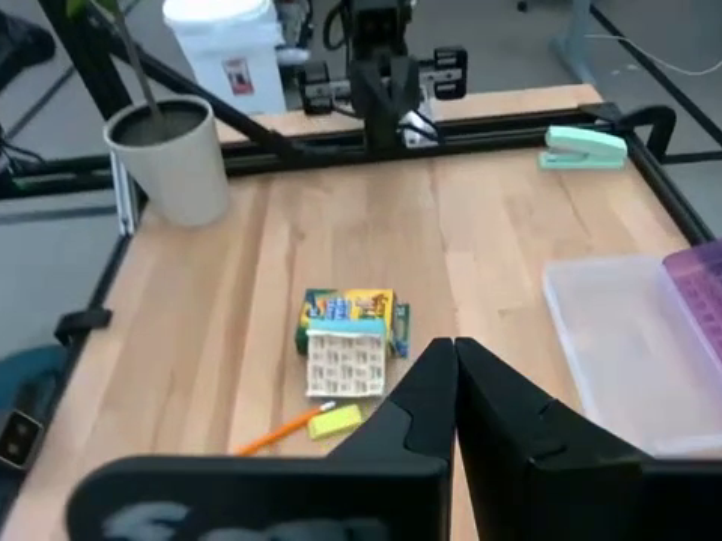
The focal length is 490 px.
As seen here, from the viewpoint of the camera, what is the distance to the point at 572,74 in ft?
8.09

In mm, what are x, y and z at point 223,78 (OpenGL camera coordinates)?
(-580, 815, -2131)

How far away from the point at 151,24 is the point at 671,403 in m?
3.05

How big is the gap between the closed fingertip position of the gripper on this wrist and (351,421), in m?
0.37

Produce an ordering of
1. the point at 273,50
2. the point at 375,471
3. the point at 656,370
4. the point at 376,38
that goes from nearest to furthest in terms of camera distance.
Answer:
the point at 375,471
the point at 656,370
the point at 376,38
the point at 273,50

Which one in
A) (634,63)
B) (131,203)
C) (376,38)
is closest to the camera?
(376,38)

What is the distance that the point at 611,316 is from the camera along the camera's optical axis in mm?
499

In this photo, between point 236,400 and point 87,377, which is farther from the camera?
point 87,377

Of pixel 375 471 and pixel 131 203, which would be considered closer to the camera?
pixel 375 471

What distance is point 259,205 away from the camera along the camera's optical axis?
706 mm

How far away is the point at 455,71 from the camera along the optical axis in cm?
51.3

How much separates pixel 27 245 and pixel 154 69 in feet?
5.58

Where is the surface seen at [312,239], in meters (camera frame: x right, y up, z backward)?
(-0.062, 0.040, -0.643)

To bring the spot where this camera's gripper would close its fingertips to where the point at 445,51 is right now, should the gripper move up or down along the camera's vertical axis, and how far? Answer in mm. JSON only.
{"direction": "up", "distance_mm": 249}

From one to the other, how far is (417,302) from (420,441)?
1.610 feet

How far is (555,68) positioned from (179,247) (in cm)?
248.7

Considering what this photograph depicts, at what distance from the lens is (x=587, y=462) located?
0.177 feet

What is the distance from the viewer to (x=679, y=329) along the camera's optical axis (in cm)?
45.9

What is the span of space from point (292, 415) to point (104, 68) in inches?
19.47

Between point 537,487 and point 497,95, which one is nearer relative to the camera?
point 537,487

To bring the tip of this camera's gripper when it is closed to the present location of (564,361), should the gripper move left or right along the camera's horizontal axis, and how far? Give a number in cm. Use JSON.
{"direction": "right", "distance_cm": 18.5}

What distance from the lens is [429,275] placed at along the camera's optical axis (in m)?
0.57

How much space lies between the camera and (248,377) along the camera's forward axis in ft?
1.68

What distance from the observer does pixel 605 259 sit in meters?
0.51

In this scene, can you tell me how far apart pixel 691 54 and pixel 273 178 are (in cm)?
277.8

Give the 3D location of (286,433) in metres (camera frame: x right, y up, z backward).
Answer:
(-0.069, -0.153, -0.463)

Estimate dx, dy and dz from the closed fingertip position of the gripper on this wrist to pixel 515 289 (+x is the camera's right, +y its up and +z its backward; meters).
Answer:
(0.156, -0.002, -0.436)
